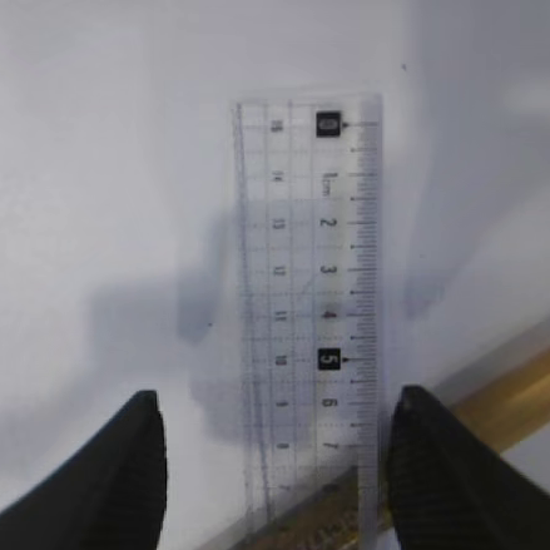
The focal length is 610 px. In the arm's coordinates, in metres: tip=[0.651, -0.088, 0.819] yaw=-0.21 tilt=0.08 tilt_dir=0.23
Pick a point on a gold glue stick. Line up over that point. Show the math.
Gold glue stick: pixel (531, 394)
Going straight down, the gripper lands at: (268, 355)
Error right in the image ≈ 0.058 m
Error up in the image ≈ -0.007 m
Image right, in the arm's axes = (cos(yaw), sin(yaw)) = (cos(-0.21), sin(-0.21)) = (0.978, -0.208)
Image up, in the arm's axes = (-sin(yaw), cos(yaw)) = (0.208, 0.978)
Move = error right · image right + error up · image up = 0.058 · (0.978, -0.208) + (-0.007) · (0.208, 0.978) = (0.055, -0.019) m
Goal = tip + move = (0.651, -0.088) + (0.055, -0.019) = (0.706, -0.107) m
Distance to move = √(0.055² + (-0.019)²) = 0.058 m
Lined up to begin with (within 0.02 m)? 0.058 ≥ 0.02, so no
